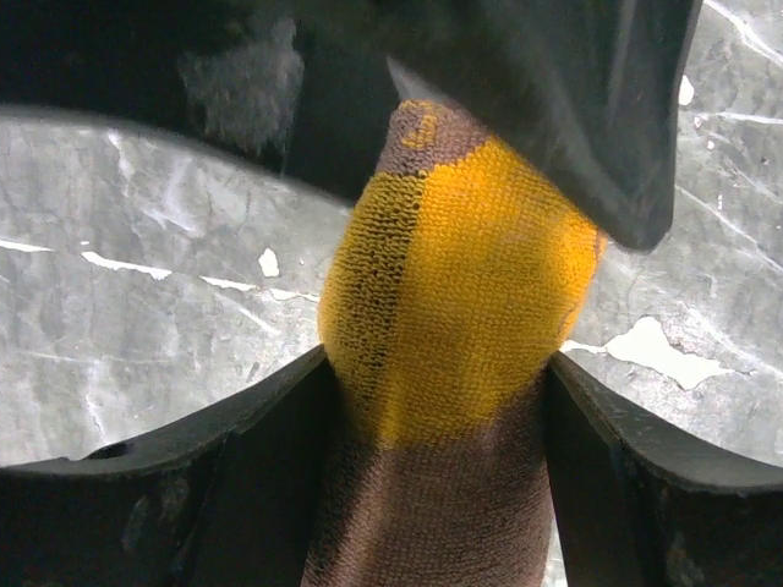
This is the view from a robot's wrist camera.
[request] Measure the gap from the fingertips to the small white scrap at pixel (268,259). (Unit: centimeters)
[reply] 6.8 cm
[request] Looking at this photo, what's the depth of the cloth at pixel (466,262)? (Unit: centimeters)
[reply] 10.8 cm
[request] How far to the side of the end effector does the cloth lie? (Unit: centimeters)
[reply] 0.8 cm right
